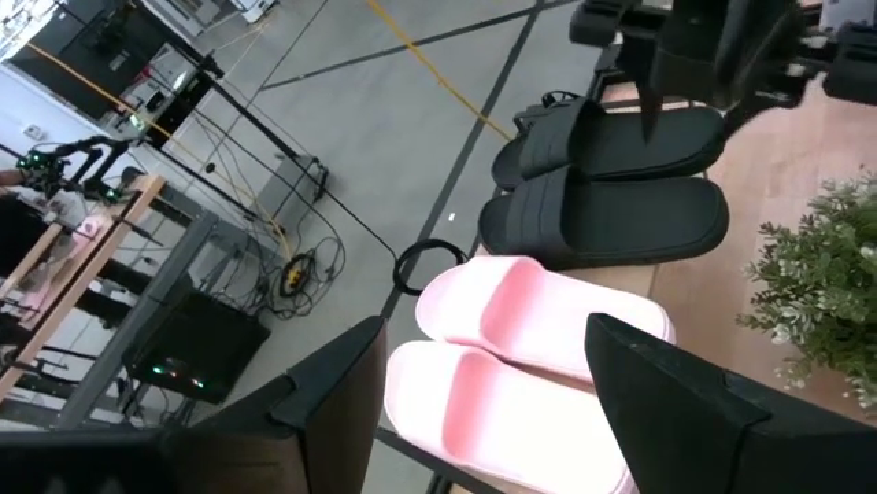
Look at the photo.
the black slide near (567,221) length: 23.1 cm
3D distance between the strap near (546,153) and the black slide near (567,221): 8.3 cm
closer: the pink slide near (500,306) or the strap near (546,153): The pink slide
